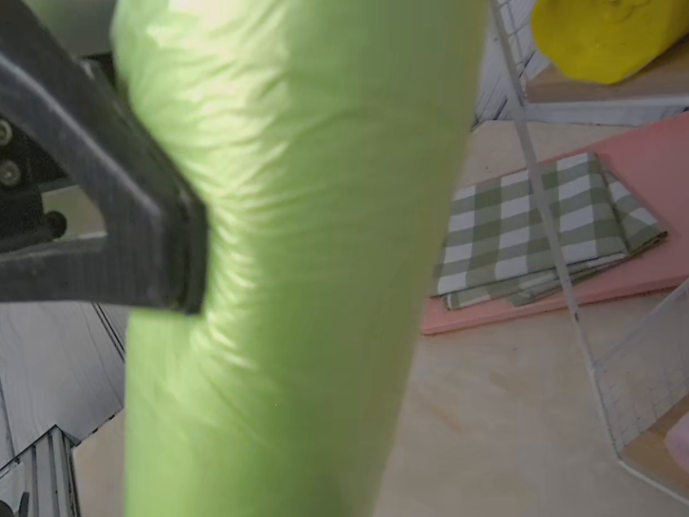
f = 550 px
Question: How far into the scene is point 581,276, counting from the camera?
Answer: 529 mm

Question: How far into the scene is point 47,279, counting from the camera?
Answer: 80 mm

Question: How far into the scene is point 9,213, counting from the camera?
Answer: 96 mm

